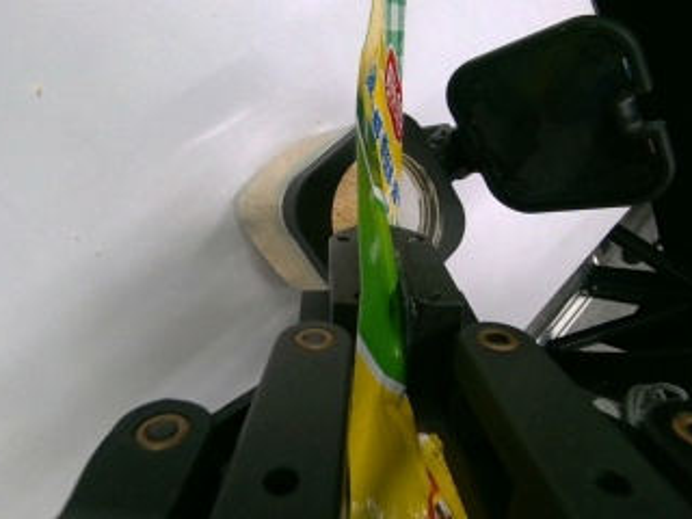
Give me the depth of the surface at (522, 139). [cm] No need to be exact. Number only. 19
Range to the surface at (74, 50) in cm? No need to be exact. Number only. 21
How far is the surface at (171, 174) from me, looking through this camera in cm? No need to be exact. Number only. 23
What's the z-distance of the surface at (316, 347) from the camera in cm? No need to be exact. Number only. 7
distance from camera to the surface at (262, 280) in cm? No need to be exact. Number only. 26
